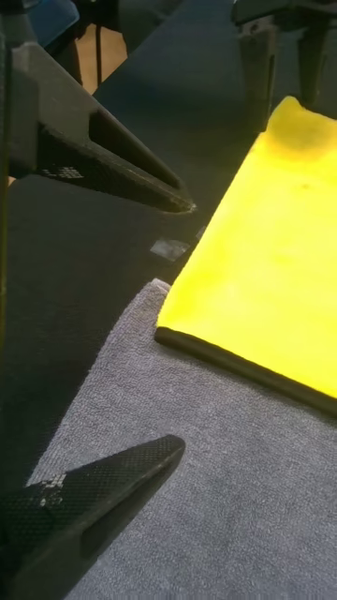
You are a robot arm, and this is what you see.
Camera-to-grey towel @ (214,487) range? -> 0.164 m
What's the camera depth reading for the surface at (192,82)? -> 0.371 m
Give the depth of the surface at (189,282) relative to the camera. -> 0.223 m
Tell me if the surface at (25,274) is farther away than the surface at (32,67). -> Yes
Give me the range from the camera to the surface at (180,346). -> 0.202 m
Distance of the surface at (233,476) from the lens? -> 0.167 m
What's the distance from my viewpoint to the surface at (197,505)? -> 0.161 m
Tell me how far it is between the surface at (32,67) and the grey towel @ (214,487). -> 0.191 m
